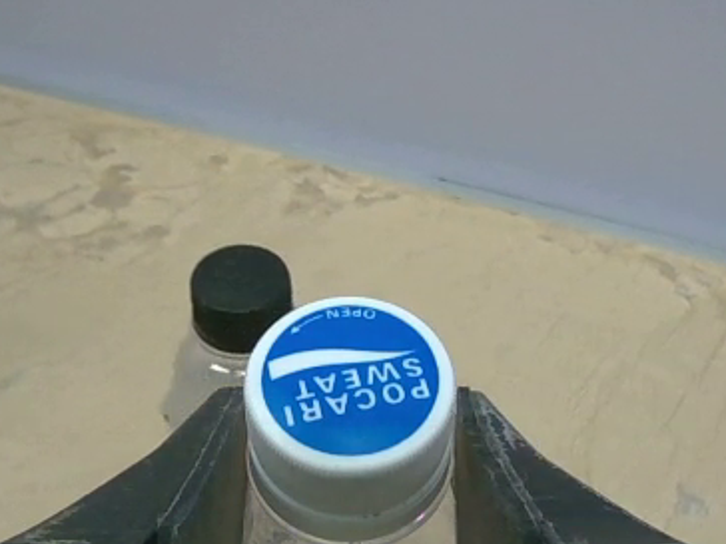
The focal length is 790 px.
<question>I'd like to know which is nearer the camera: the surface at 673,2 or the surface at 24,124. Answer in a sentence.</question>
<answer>Looking at the surface at 673,2 and the surface at 24,124, the camera sits closer to the surface at 673,2.</answer>
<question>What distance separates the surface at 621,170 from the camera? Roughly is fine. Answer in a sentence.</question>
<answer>Along the camera's viewing axis, the surface at 621,170 is 0.50 m out.</answer>
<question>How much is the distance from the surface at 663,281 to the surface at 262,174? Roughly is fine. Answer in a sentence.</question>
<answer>The distance of the surface at 663,281 from the surface at 262,174 is about 0.26 m.</answer>
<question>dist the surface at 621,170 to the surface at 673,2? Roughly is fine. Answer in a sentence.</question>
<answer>distance from the surface at 621,170 to the surface at 673,2 is roughly 0.11 m</answer>
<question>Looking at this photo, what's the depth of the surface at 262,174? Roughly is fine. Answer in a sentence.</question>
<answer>The camera's distance to the surface at 262,174 comes out to 0.52 m.</answer>
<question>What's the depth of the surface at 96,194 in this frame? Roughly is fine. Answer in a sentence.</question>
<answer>The estimated depth of the surface at 96,194 from the camera is 0.50 m.</answer>
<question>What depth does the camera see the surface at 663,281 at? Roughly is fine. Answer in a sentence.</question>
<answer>The image puts the surface at 663,281 at a depth of 0.46 m.</answer>
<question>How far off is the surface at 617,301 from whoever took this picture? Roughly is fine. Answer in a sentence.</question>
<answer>The camera is separated from the surface at 617,301 by 0.45 m.</answer>
